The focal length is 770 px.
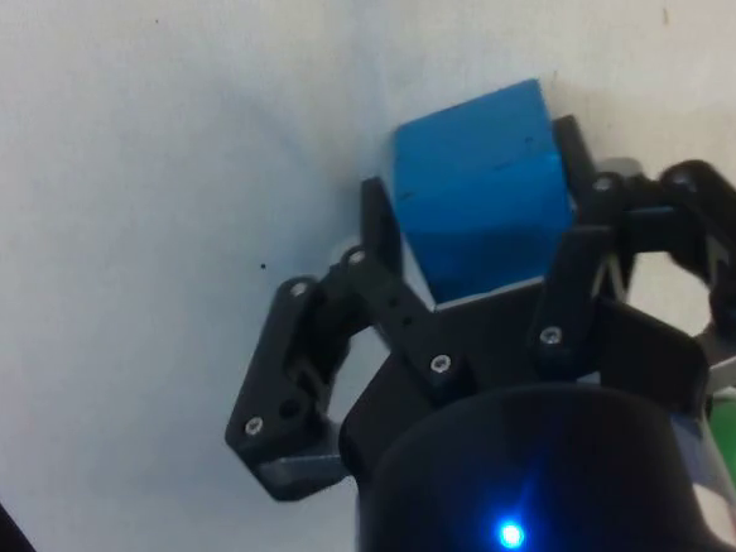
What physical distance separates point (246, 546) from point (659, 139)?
30.5 centimetres

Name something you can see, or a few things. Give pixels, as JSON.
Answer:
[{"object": "block", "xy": [484, 190]}]

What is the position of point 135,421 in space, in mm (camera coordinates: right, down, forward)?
(-110, 69, 368)

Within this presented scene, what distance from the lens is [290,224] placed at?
29.3 centimetres

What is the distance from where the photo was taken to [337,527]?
411mm

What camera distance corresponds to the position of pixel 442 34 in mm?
246

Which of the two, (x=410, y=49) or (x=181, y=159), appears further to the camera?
(x=181, y=159)

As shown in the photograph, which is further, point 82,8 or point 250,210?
point 250,210

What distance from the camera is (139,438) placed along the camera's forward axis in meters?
0.376

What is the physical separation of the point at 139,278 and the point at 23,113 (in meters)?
0.076

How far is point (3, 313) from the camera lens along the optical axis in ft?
1.084

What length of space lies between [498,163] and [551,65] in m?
0.057

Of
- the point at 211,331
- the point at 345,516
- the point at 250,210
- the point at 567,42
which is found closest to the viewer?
the point at 567,42

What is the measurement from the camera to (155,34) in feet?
0.825

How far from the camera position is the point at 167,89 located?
263 millimetres

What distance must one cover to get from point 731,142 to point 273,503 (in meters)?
0.277

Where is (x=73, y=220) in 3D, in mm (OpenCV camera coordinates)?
(-113, -21, 299)

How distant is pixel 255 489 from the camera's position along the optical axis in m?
0.395
